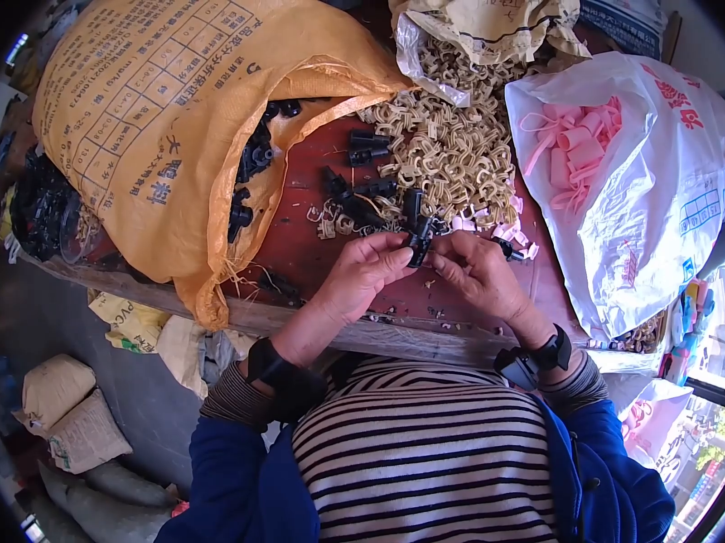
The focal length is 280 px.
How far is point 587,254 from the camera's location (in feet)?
1.043

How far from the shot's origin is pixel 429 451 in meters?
0.152

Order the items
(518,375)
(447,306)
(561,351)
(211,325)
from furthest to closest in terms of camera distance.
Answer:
(447,306), (211,325), (518,375), (561,351)

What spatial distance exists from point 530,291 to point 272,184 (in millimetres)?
400

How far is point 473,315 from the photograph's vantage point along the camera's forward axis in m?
0.357

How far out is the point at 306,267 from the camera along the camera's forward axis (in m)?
0.360

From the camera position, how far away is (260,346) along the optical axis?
274 millimetres

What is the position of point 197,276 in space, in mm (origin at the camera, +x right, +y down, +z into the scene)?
(-207, 5, 307)

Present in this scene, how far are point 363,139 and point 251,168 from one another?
0.152 metres

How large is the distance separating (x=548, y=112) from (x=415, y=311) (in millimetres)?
397

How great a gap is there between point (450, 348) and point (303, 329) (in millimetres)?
191

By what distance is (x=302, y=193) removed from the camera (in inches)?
14.14

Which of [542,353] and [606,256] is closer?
[542,353]

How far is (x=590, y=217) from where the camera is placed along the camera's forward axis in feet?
0.958

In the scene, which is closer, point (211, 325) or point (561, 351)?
point (561, 351)

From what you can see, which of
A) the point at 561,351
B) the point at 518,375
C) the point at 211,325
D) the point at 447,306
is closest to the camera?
the point at 561,351

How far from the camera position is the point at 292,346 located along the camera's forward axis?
0.272 m

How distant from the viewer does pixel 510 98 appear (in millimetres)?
320

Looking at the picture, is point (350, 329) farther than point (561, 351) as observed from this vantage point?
Yes

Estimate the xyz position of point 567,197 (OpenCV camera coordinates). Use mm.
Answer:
(319, -120, 341)

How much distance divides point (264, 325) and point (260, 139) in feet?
0.811

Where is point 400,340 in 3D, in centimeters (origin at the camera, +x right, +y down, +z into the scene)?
(4.7, 8.6, 34.0)

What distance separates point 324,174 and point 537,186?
0.316m
